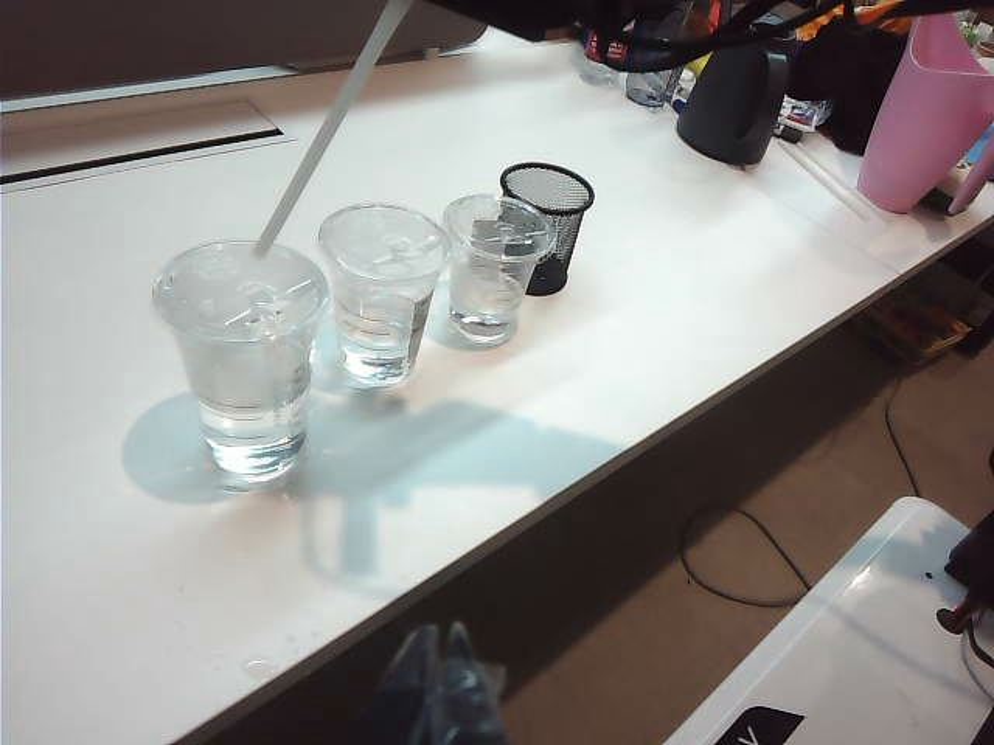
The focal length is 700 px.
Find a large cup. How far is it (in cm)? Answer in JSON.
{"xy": [239, 309], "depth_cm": 40.5}
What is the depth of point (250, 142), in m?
0.812
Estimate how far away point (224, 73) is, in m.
0.916
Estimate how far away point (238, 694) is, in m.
0.394
